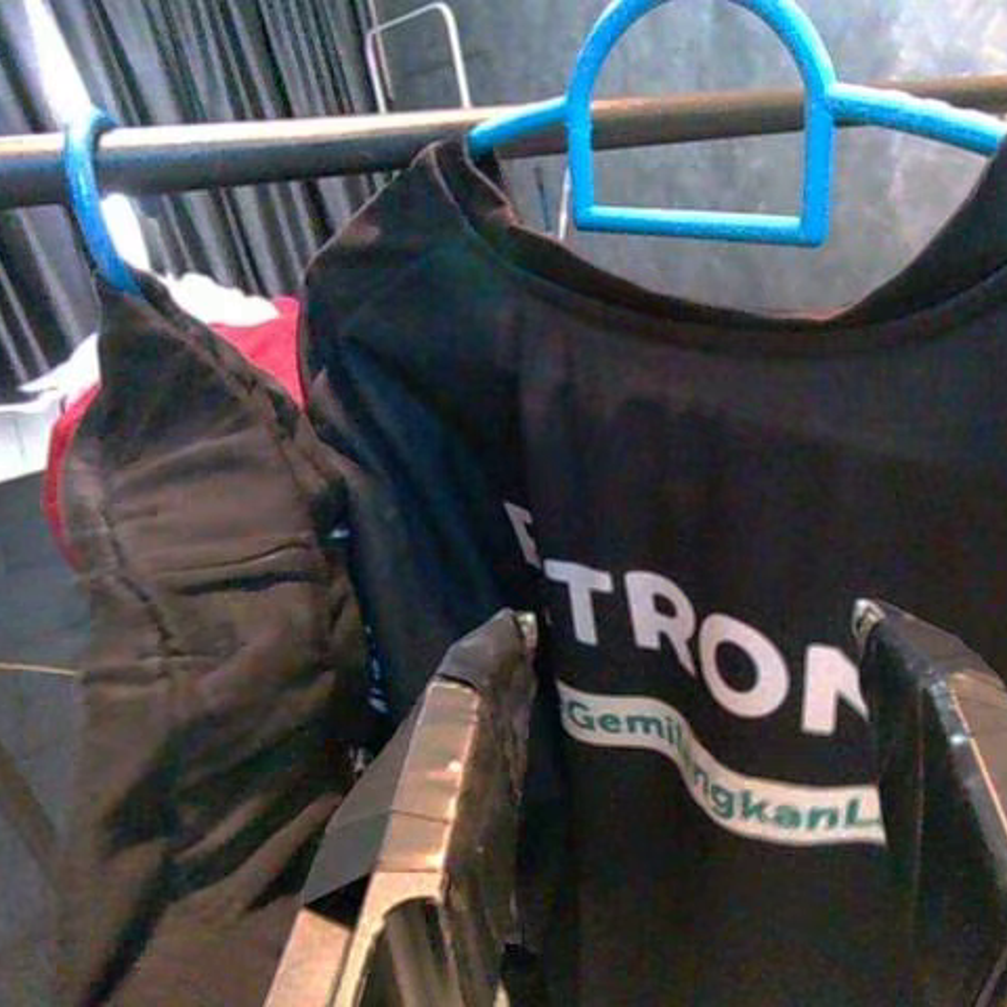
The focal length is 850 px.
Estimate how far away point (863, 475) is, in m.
0.24
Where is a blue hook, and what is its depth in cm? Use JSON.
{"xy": [84, 131], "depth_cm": 24.5}
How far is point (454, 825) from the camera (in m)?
0.07
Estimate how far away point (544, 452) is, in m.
0.28
